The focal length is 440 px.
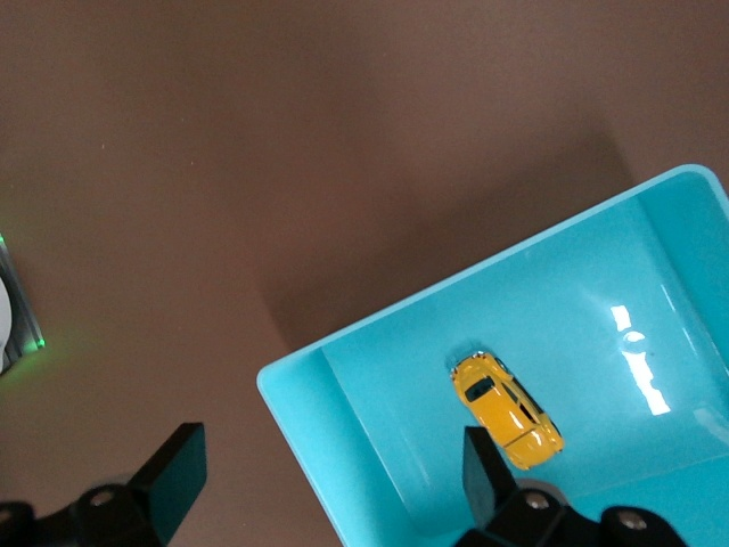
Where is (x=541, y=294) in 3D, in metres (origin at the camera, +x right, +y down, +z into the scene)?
(0.143, 0.016, 0.362)

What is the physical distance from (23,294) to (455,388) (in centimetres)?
50.9

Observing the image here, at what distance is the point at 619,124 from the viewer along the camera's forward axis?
32.8 cm

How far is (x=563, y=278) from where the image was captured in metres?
0.355

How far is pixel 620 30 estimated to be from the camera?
319mm

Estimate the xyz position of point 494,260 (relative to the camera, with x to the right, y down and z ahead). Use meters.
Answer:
(0.079, -0.009, 0.272)

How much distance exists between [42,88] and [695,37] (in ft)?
1.971

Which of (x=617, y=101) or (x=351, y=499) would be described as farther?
(x=351, y=499)

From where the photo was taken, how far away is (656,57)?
12.43 inches

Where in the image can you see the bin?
(457, 291)

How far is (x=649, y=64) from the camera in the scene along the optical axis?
0.317 m

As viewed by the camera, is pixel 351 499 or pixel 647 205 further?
pixel 351 499

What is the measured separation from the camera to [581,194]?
0.343 metres

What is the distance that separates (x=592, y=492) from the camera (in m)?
0.374

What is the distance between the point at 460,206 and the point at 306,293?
0.163m

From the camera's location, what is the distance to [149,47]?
0.425 meters

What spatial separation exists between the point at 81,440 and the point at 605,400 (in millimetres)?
579

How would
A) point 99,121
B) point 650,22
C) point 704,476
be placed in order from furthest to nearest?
point 99,121 > point 704,476 > point 650,22
